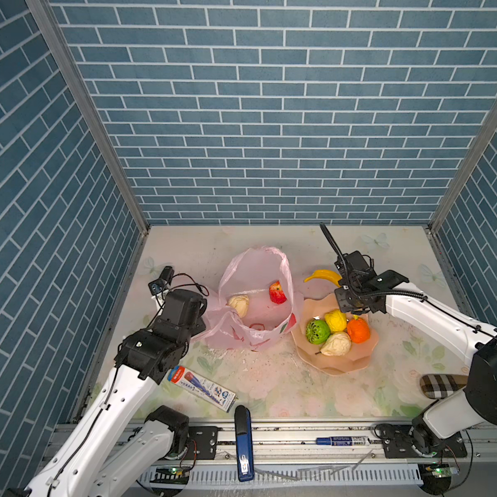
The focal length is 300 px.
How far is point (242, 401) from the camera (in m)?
0.817
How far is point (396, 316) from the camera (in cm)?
59.8
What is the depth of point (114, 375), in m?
0.458
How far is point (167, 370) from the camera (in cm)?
51.1
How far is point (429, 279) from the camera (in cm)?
108.5
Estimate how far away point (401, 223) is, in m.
1.279
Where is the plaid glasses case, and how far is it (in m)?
(433, 386), 0.811 m
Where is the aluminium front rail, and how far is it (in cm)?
(337, 442), 74.4 cm
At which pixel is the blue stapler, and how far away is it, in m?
(244, 448), 0.713 m
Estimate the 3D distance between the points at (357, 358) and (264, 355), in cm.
26.7
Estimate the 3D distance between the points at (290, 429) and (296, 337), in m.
0.237
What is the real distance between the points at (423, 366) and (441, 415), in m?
0.294
